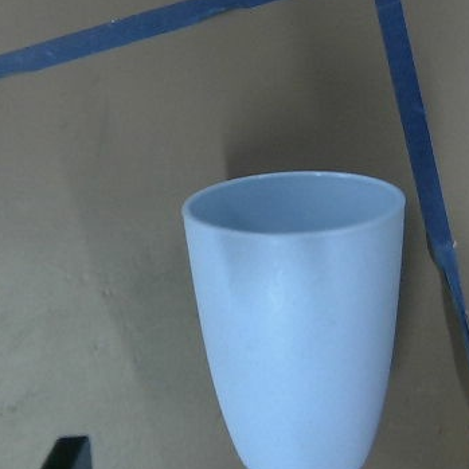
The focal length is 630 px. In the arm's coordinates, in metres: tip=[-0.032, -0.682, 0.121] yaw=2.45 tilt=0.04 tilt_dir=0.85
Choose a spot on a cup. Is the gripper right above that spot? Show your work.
Cup: pixel (296, 251)
Going straight down, the gripper lands at: (266, 363)
Gap right in the picture ≈ 0.009 m
Gap up in the picture ≈ 0.040 m
Picture right, in the arm's axes = (cos(yaw), sin(yaw)) = (cos(2.45), sin(2.45)) = (-0.770, 0.638)
Picture up, in the arm's axes = (-sin(yaw), cos(yaw)) = (-0.638, -0.770)
Move = gap right · picture right + gap up · picture up = 0.009 · (-0.770, 0.638) + 0.040 · (-0.638, -0.770) = (-0.032, -0.025) m
Goal = tip + move = (-0.032, -0.682) + (-0.032, -0.025) = (-0.064, -0.707) m
Distance to move = √((-0.032)² + (-0.025)²) = 0.041 m
Lined up (within 0.02 m)? 0.041 ≥ 0.02, so no
